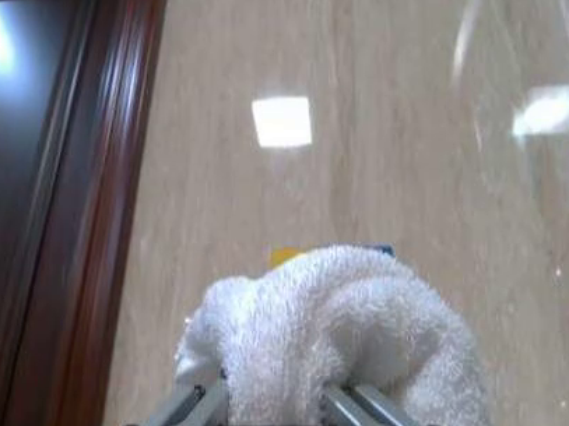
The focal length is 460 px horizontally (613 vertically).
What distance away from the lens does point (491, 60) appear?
480 mm

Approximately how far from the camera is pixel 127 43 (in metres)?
0.536

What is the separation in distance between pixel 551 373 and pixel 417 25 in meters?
0.291

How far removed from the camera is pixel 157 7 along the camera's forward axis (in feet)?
1.832

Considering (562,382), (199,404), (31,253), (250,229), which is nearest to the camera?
(199,404)

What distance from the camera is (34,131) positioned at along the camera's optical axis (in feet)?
2.103

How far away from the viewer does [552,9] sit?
1.619ft

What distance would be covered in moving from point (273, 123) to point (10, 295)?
37.5 centimetres

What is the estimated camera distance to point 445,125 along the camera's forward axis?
459 mm

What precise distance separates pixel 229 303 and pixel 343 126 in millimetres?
319

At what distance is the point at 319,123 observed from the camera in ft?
1.572

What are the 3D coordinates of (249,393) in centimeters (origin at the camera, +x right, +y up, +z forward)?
(-1.2, -4.6, 15.4)

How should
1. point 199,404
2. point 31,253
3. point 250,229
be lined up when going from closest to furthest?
point 199,404, point 250,229, point 31,253

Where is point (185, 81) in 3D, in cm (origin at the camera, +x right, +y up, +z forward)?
(-11.7, 11.6, 52.7)

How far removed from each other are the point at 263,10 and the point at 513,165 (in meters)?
0.301

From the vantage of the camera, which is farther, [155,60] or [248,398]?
[155,60]

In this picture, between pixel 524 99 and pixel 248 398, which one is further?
pixel 524 99

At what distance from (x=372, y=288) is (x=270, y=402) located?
0.046 m

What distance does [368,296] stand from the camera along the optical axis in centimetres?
16.0

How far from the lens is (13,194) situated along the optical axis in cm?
60.6

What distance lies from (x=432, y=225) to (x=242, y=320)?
0.961 feet

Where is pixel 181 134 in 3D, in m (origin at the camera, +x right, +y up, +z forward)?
(-0.116, 0.066, 0.500)
